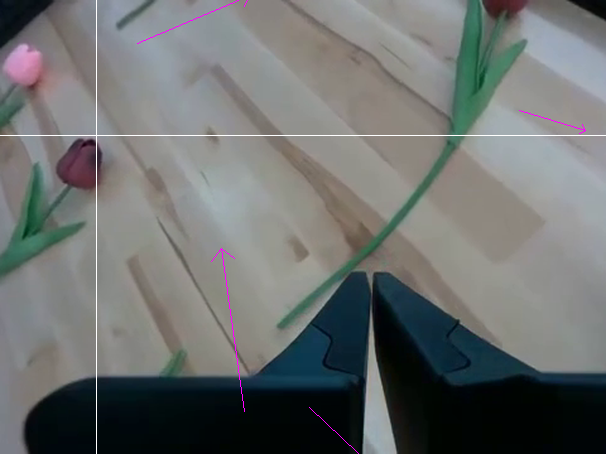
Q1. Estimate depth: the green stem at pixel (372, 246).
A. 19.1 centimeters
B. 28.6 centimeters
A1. B

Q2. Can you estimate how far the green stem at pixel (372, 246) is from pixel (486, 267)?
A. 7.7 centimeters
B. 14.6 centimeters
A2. A

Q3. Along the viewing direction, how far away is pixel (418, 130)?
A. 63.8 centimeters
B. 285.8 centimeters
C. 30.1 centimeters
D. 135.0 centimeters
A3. C

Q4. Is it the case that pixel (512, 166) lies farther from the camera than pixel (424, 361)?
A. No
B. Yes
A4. B

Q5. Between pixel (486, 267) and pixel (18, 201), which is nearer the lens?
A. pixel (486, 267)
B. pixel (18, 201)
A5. A

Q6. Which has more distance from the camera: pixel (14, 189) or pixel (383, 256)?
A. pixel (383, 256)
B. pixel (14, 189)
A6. B

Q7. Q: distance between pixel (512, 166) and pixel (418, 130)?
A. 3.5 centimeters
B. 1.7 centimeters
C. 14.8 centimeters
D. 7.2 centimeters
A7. D

